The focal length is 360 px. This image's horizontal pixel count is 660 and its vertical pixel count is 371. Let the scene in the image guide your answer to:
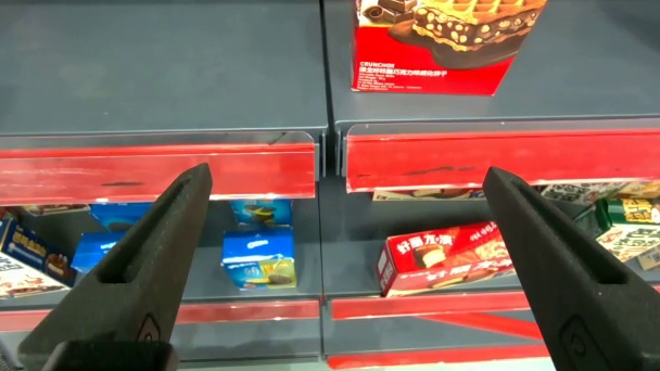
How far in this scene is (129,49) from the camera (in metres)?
0.258

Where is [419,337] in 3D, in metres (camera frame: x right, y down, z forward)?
(0.225, 0.386, 0.887)

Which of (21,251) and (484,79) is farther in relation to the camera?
(21,251)

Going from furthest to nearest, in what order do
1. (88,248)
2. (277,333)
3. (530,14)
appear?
(277,333) > (88,248) > (530,14)

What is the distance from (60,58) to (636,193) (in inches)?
27.10

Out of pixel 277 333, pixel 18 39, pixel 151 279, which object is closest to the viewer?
pixel 151 279

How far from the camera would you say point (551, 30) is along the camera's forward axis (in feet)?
0.902

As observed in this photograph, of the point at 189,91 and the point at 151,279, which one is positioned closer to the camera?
the point at 151,279

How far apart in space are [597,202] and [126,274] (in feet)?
1.984

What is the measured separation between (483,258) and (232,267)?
357 millimetres

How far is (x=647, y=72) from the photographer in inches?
9.92

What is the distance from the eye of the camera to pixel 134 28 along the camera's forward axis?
0.270m

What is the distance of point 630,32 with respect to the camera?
0.277m

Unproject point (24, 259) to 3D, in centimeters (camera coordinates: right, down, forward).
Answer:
(-41.7, 10.2, 46.9)

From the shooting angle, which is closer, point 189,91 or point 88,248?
point 189,91

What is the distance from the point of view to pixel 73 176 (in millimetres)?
220

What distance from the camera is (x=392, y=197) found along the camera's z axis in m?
0.650

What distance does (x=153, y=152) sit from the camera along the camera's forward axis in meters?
0.216

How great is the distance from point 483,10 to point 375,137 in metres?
0.090

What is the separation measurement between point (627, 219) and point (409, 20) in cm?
48.8

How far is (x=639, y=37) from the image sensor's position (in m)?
0.273

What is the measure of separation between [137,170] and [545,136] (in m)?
0.262

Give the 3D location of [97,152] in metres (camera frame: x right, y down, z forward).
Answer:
(-0.143, -0.020, 0.213)
